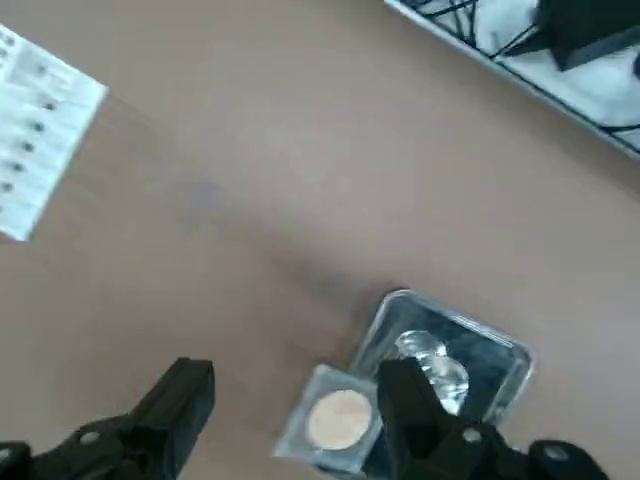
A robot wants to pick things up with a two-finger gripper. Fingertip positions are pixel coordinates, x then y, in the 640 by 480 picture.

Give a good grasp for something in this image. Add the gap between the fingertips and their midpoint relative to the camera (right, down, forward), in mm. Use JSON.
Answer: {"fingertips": [[507, 369], [535, 370]], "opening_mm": 35, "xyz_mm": [251, 160, 486]}

